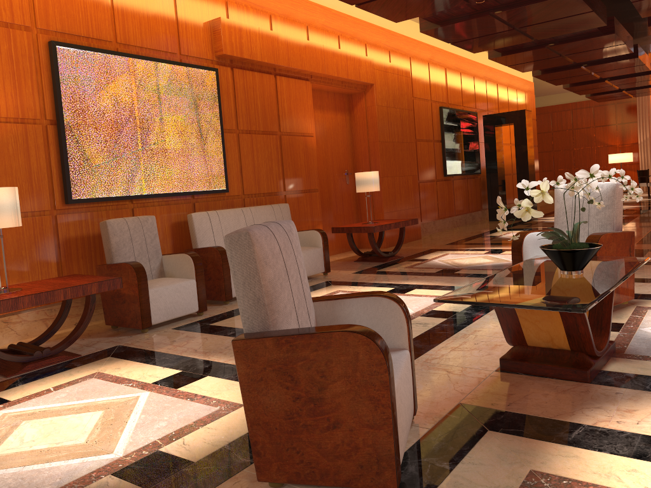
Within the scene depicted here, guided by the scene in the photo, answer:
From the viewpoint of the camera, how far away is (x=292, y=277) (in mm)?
2327

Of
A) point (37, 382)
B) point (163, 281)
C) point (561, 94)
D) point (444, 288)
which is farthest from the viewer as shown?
point (561, 94)

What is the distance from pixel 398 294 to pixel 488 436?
3.14 metres

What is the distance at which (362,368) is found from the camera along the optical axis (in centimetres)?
192

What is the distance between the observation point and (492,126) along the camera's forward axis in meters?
13.1

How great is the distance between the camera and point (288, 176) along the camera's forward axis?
7.67 meters

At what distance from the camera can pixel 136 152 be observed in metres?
5.66

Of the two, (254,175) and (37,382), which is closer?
(37,382)

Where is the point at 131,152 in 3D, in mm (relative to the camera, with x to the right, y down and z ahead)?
(-1935, -685, 5613)

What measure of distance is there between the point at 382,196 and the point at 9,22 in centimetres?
602

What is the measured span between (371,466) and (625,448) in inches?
40.6

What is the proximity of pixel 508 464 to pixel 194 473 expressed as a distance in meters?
1.22

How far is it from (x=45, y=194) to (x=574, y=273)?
14.1 feet

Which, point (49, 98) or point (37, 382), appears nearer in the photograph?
point (37, 382)

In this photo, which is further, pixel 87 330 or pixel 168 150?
pixel 168 150

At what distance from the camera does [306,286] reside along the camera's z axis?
249 centimetres

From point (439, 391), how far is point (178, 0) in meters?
5.18

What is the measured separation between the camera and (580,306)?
2454 millimetres

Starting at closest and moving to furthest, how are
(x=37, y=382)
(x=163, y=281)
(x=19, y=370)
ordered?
(x=37, y=382) → (x=19, y=370) → (x=163, y=281)

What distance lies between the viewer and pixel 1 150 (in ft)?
15.3

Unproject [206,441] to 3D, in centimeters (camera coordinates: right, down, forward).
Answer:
(-54, 99, 253)

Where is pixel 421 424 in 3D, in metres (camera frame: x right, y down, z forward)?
(0.43, 0.91, 2.53)

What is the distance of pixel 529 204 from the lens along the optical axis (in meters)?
3.23
